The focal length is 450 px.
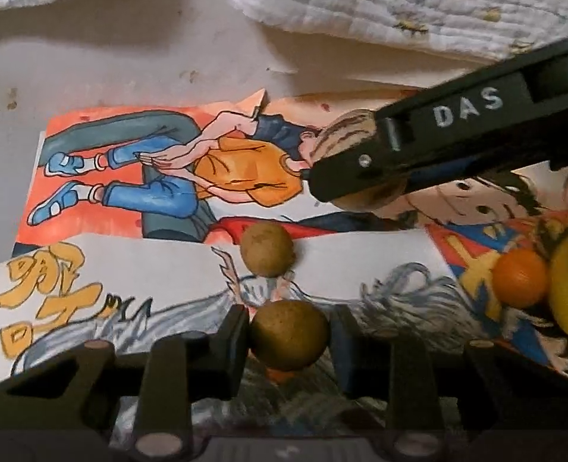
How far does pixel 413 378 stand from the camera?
0.083 meters

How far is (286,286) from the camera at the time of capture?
21.8 cm

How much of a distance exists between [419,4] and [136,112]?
231 mm

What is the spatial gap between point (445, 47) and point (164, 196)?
0.243 meters

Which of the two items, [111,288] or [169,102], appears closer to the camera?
[111,288]

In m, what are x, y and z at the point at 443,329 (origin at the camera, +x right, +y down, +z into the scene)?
(0.079, 0.049, 0.205)

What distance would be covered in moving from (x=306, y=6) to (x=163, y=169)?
0.442 ft

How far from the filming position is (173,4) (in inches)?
11.02

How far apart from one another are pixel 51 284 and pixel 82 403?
13.5 centimetres

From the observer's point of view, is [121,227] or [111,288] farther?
[121,227]

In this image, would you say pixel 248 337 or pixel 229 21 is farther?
pixel 229 21

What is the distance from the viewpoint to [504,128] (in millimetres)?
109

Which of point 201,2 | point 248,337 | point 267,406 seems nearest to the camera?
point 248,337

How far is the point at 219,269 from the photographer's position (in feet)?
0.719

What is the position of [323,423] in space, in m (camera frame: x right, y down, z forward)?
(0.015, 0.075, 0.160)

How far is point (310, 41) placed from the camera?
294 mm

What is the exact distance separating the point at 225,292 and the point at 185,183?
0.089 metres

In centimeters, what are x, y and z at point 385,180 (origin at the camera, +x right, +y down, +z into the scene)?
(3.7, -1.8, 15.8)

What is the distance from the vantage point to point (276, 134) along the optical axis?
1.072ft

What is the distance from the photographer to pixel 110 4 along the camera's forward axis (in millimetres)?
268

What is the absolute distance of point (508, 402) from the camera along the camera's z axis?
7.0cm

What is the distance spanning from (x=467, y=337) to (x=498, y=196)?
147 mm

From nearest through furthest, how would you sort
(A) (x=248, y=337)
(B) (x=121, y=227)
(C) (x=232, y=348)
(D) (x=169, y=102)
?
1. (C) (x=232, y=348)
2. (A) (x=248, y=337)
3. (B) (x=121, y=227)
4. (D) (x=169, y=102)
